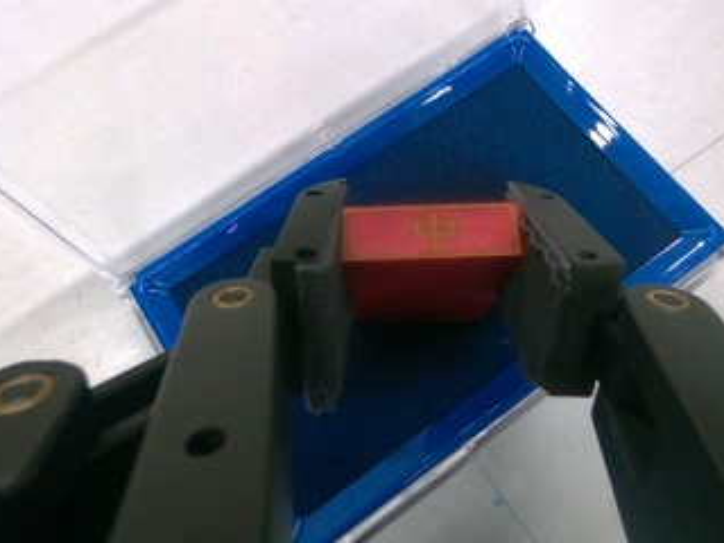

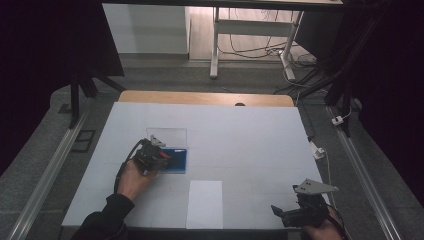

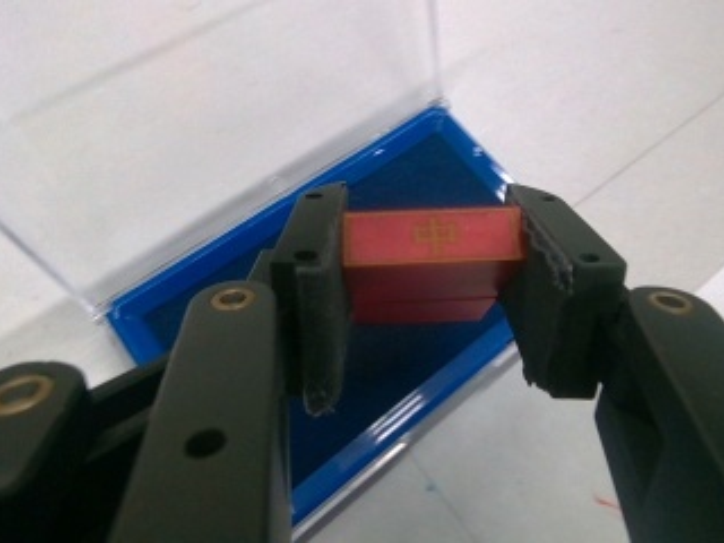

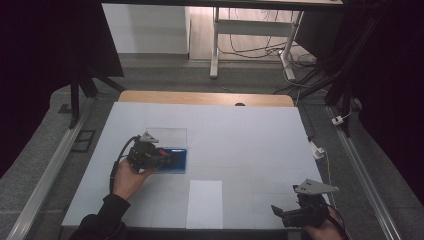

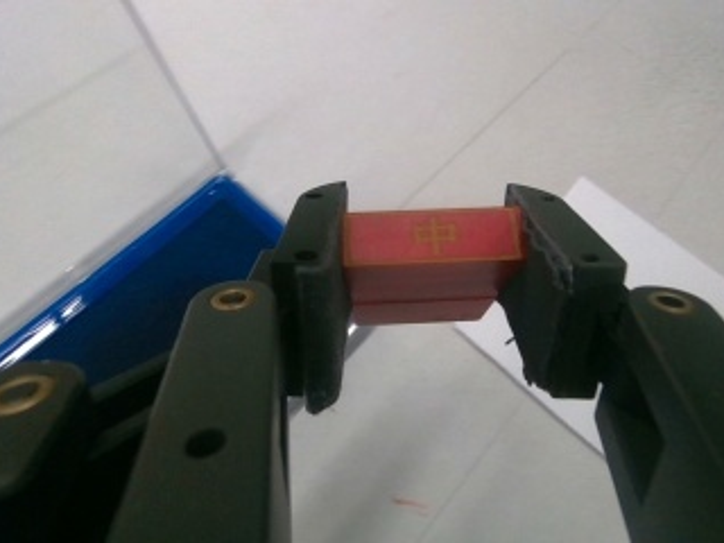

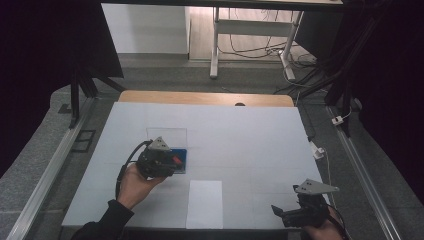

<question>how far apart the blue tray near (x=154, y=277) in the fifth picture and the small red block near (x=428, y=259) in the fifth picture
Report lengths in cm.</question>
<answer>12.9 cm</answer>
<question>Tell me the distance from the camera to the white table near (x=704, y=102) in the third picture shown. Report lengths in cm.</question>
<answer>20.5 cm</answer>
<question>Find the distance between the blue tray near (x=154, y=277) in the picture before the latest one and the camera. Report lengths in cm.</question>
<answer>18.8 cm</answer>
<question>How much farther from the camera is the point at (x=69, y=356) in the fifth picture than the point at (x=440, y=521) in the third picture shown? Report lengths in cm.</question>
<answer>3.1 cm</answer>
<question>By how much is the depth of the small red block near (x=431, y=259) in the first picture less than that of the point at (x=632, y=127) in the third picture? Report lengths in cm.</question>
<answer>10.5 cm</answer>
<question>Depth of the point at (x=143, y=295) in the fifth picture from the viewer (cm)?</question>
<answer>18.6 cm</answer>
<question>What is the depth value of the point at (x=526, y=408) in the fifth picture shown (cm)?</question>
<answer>18.7 cm</answer>
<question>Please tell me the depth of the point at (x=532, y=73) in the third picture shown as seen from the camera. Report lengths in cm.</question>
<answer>20.8 cm</answer>
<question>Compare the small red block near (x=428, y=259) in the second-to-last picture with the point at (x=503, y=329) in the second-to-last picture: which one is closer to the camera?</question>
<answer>the small red block near (x=428, y=259) in the second-to-last picture</answer>
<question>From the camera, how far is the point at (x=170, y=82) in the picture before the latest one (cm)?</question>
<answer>24.5 cm</answer>
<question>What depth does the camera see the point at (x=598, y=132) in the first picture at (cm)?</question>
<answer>12.9 cm</answer>
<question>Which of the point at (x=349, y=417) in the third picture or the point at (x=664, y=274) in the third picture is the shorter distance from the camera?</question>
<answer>the point at (x=349, y=417) in the third picture</answer>
